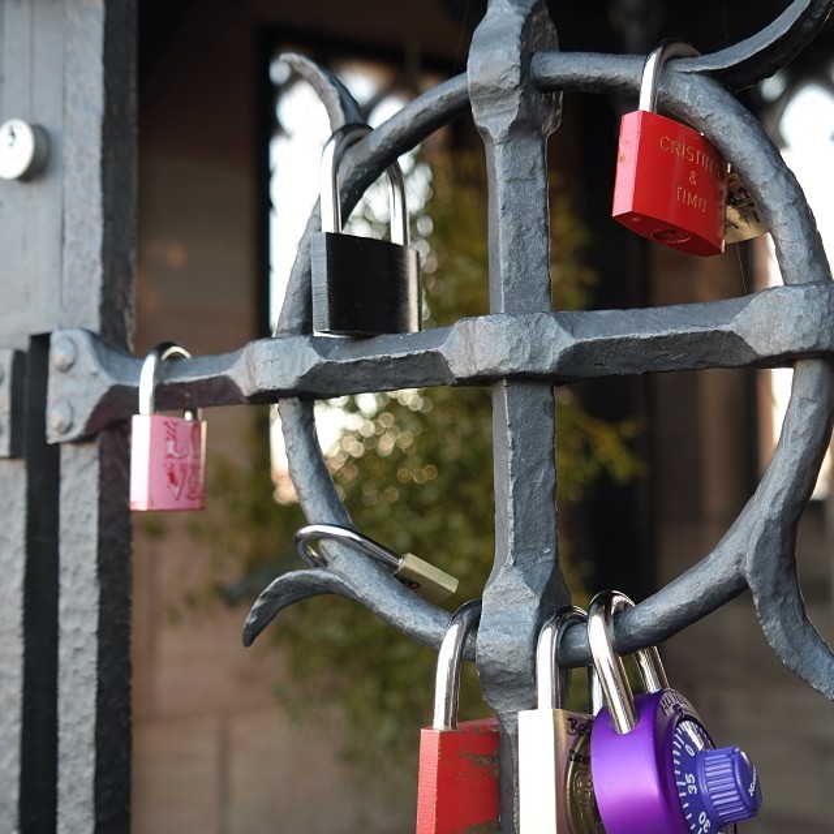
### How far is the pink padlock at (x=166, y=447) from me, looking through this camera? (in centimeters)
Depth: 68.0 centimeters.

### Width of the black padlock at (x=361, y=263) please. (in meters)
0.035 meters wide.

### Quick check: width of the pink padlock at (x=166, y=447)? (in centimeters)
The pink padlock at (x=166, y=447): about 2.7 centimeters.

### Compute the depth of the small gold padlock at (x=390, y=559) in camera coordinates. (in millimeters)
Looks like 620 millimeters.

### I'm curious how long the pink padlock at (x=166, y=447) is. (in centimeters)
It comes to about 6.0 centimeters.

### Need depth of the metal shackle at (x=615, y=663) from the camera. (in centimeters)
It's 55.4 centimeters away.

